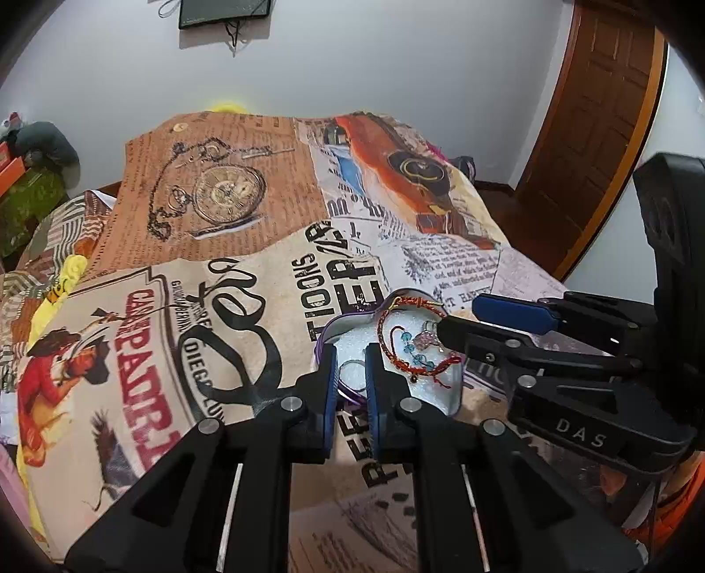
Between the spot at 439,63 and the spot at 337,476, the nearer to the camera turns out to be the spot at 337,476.
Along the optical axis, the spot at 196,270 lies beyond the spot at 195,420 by 16 cm.
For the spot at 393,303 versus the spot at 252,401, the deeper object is the spot at 393,303.
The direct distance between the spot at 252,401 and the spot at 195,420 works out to 5 cm.
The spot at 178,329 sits 19 cm from the camera.
